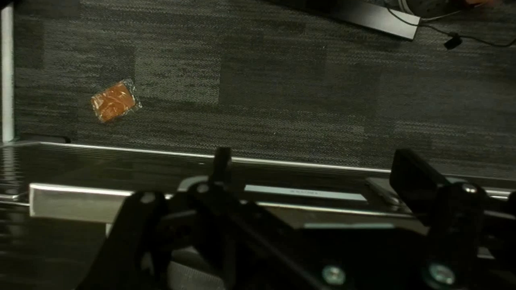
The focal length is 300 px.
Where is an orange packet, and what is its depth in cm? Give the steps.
Position in the image: (115, 101)
Endpoints: (94, 111), (135, 92)
Apparent size = sqrt((135 - 94)^2 + (111 - 92)^2) = 45 px
Actual size ≈ 16.2 cm
Depth = focal length * actual size / apparent size = 300 * 16.2 / 45 = 108.0 cm
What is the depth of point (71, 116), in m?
1.043
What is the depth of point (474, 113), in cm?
99.6
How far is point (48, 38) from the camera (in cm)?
102.8
